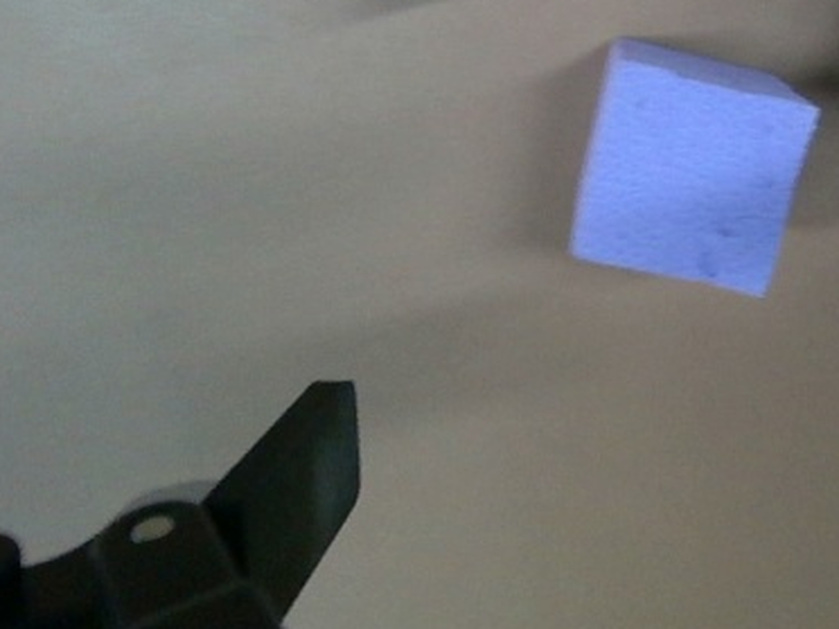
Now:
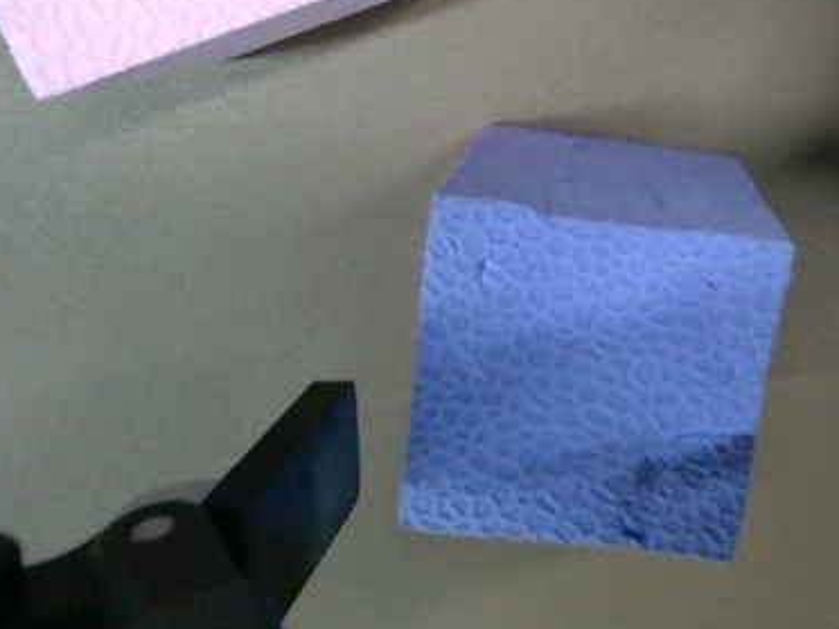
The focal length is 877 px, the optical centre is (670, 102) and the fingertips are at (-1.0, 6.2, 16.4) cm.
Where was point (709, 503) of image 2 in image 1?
[753, 258]
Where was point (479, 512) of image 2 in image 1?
[620, 250]
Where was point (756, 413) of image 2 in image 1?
[785, 213]
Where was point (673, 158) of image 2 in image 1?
[737, 67]
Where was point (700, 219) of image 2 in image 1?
[763, 93]
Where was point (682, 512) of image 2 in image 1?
[737, 262]
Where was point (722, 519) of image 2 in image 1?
[761, 268]
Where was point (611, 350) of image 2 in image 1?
[707, 160]
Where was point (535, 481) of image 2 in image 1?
[656, 234]
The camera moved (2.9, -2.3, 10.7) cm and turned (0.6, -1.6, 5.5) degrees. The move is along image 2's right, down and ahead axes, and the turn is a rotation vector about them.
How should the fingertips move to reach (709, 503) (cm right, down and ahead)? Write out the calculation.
Same point in image 1: (753, 258)
Lens distortion: small
Without the rotation = (753, 258) rotated by (-0.6, 1.6, -5.5) degrees = (793, 258)
Parallax in y = 258 - 503 = -245 px
Pixels from centre = 258 - 102 = 156 px
Depth = (focal length * move down - pixels from centre * move ahead) / parallax = (877 * (-2.3) - 156 * 10.7) / (-245) = (-2017.1 - 1669.2) / (-245) = -3686.3 / (-245) = 15.0 cm
Right of the camera = (x - centre x) * depth / focal length = (709 - 670) * 15.0 / 877 = 0.7 cm
Down from the camera = (y - centre y) * depth / focal length = (503 - 102) * 15.0 / 877 = 6.9 cm
Offset = (right, down, depth) - fingertips = (0.7, 6.9, 15.0) - (-1.0, 6.2, 16.4) = (1.7, 0.7, -1.4) cm
Between the fingers? yes
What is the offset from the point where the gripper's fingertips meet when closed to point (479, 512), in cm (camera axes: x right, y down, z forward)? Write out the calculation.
Same point in image 1: (620, 250)
Lens distortion: small
Without the rotation = (620, 250) rotated by (-0.6, 1.6, -5.5) degrees = (659, 262)
Parallax in y = 262 - 512 = -250 px
Pixels from centre = 262 - 102 = 160 px
Depth = (focal length * move down - pixels from centre * move ahead) / parallax = (877 * (-2.3) - 160 * 10.7) / (-250) = (-2017.1 - 1712) / (-250) = -3729.1 / (-250) = 14.9 cm
Right of the camera = (x - centre x) * depth / focal length = (479 - 670) * 14.9 / 877 = -3.2 cm
Down from the camera = (y - centre y) * depth / focal length = (512 - 102) * 14.9 / 877 = 7.0 cm
Offset = (right, down, depth) - fingertips = (-3.2, 7.0, 14.9) - (-1.0, 6.2, 16.4) = (-2.2, 0.8, -1.5) cm
Between the fingers? maybe
